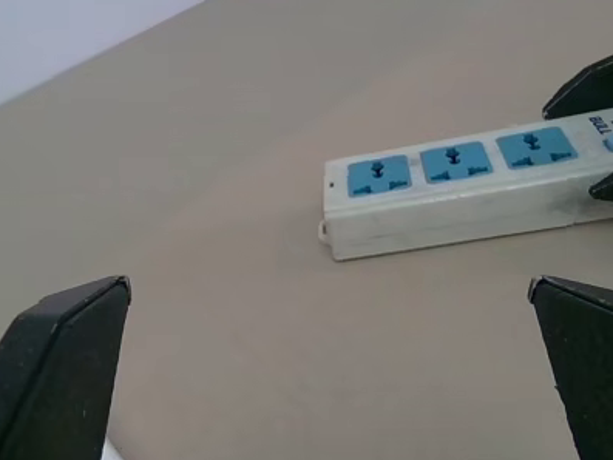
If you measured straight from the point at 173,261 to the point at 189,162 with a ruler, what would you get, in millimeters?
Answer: 113 mm
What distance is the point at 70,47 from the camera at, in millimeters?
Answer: 686 mm
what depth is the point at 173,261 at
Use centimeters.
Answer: 36.0 cm
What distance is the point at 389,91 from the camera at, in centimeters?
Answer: 46.5 cm
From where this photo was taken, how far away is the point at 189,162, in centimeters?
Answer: 44.9 cm
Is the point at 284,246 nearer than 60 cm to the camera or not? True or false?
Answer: True
